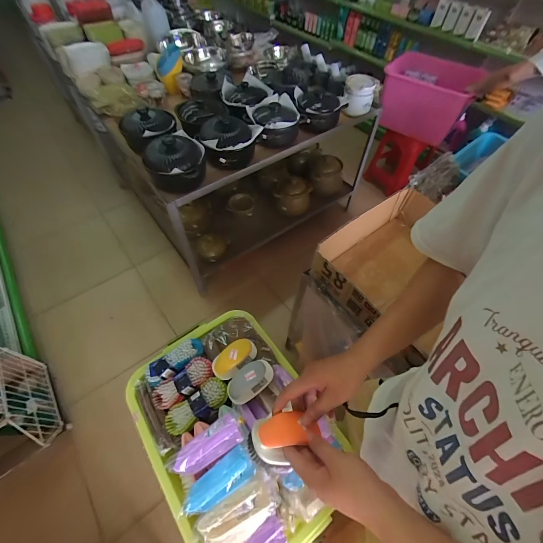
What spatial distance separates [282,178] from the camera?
1.86 metres

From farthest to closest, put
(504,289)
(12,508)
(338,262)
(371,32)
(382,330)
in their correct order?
(371,32) > (12,508) > (338,262) > (382,330) > (504,289)

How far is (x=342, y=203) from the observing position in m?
1.90

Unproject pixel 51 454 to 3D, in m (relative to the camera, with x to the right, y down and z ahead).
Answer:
(-0.966, 0.803, 1.216)

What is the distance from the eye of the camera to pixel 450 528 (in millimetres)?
292

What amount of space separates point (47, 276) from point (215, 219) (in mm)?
1130

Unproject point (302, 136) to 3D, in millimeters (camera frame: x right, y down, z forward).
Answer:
(138, -597, 1226)

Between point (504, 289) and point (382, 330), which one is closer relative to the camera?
point (504, 289)

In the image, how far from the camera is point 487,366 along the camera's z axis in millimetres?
249

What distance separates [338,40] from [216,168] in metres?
1.64

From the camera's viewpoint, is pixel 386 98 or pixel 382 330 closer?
pixel 382 330

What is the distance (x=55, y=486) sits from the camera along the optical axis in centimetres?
125.0

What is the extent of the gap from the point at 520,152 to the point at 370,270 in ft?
2.09

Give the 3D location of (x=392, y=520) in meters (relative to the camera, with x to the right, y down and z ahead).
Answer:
(0.124, 0.256, 0.285)

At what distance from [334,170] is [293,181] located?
292mm

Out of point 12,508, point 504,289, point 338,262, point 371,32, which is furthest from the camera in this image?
point 371,32

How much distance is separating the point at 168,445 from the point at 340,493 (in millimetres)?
459

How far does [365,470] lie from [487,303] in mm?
233

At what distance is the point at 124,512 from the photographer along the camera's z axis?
1080mm

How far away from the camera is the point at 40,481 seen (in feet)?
3.96

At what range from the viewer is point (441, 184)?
3.072 feet

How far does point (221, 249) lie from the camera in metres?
1.56

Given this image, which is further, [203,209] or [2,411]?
[203,209]
